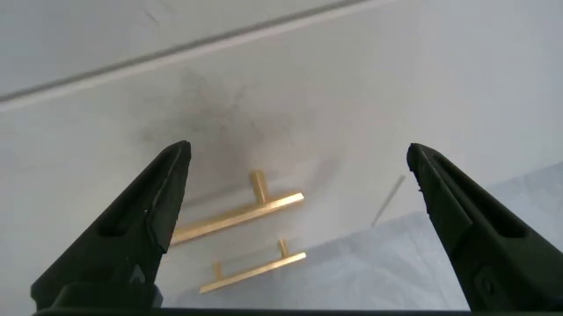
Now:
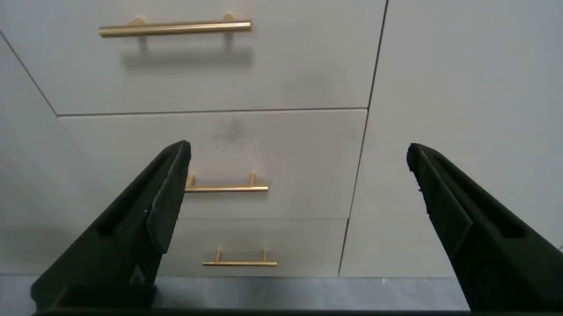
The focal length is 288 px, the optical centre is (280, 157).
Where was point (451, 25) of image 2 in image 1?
out of view
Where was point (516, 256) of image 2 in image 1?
on the gripper
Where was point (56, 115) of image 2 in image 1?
out of view
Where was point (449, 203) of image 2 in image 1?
on the gripper
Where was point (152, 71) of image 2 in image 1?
out of view
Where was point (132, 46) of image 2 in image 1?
out of view
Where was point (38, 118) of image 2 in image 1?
out of view
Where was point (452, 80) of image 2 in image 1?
out of view
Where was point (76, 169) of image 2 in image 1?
out of view
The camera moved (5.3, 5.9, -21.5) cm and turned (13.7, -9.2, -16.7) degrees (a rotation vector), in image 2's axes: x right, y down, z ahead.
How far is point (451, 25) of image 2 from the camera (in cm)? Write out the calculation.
Same point in image 1: out of view, so can't triangulate
Depth: about 29.1 cm
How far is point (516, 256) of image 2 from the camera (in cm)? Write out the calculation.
Same point in image 1: it moves with the camera, so can't triangulate
Depth: about 7.0 cm
